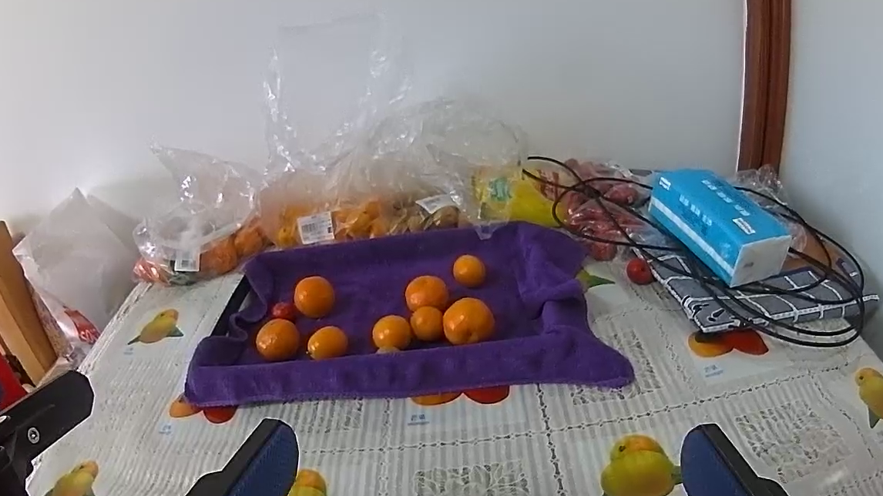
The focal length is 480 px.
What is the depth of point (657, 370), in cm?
38.1
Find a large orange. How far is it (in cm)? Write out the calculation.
Position in the image: (470, 319)
Opposite edges: (443, 326), (492, 314)
Apparent span = √((492 - 443)² + (326 - 314)²) = 50 px
Real span ≈ 4.4 cm
Depth = focal length × real span / apparent span = 480 × 4.4 / 50 = 42.2 cm
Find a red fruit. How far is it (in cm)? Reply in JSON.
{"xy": [636, 270], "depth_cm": 47.9}
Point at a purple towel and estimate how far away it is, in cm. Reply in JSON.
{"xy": [542, 340], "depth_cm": 37.2}
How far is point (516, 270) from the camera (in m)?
0.49
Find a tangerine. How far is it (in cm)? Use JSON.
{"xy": [316, 298], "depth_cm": 45.5}
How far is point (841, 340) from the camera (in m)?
0.38
